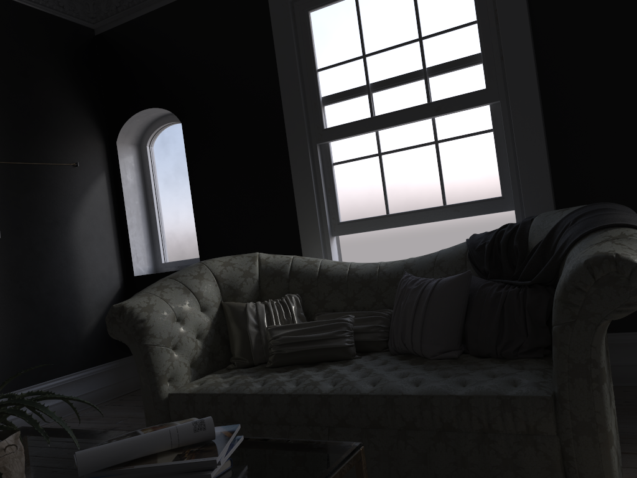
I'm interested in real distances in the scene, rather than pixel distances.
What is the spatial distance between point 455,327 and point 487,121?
5.25ft

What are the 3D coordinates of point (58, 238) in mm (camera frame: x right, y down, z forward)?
(-2245, -98, 4767)

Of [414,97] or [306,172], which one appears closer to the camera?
[414,97]

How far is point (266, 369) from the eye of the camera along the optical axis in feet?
10.3

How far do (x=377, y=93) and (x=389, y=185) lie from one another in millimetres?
676

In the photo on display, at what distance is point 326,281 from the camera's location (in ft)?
11.9

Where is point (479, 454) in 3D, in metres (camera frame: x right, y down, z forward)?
(0.65, 0.83, 2.24)

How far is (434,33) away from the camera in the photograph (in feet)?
12.4

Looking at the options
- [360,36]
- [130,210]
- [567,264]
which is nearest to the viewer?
[567,264]

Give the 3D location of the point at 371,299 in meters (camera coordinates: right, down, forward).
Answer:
(0.33, 0.31, 3.45)

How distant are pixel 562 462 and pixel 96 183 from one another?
4549 millimetres

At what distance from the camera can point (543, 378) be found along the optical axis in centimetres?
230

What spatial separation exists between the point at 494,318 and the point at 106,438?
1.83m

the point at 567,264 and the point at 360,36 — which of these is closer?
the point at 567,264

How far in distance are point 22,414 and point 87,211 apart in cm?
425

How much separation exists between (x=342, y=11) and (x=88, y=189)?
2.79m

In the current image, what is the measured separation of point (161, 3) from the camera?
4988 millimetres

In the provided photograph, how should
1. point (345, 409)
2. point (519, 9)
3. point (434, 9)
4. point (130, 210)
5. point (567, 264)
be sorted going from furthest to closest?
point (130, 210) > point (434, 9) > point (519, 9) > point (345, 409) > point (567, 264)

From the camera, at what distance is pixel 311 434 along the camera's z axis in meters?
2.61

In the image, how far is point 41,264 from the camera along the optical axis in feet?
15.1

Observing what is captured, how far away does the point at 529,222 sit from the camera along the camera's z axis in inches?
118

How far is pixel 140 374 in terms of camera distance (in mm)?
3092

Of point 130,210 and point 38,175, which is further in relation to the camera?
point 130,210
